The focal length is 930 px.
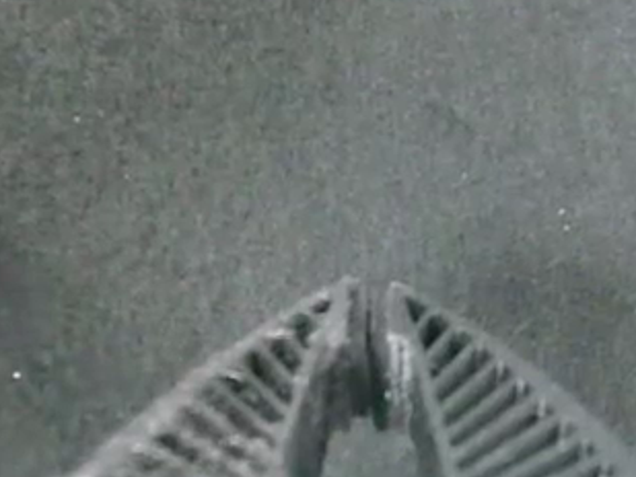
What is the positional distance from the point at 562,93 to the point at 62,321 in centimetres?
10.0

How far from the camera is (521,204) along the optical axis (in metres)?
0.170

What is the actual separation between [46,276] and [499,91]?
8.8 centimetres

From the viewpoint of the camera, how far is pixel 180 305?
6.61 inches

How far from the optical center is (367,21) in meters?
0.180

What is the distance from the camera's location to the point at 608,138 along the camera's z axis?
6.80 inches

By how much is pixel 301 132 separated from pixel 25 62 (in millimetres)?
52

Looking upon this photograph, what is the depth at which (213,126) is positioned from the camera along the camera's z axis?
17.5cm

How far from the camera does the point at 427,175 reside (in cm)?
17.2

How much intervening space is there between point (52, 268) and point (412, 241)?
0.206ft

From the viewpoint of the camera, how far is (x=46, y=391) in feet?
0.542

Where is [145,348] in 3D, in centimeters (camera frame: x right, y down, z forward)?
(-2.9, 1.9, 16.6)

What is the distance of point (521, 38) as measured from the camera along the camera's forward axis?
178 millimetres

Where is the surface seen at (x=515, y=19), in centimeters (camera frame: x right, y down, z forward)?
(3.9, -4.3, 17.9)

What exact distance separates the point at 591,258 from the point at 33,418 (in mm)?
100

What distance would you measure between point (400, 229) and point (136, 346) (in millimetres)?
50

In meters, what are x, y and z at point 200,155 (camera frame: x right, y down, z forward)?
(-0.021, -0.015, 0.174)

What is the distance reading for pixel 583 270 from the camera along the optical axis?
167 millimetres
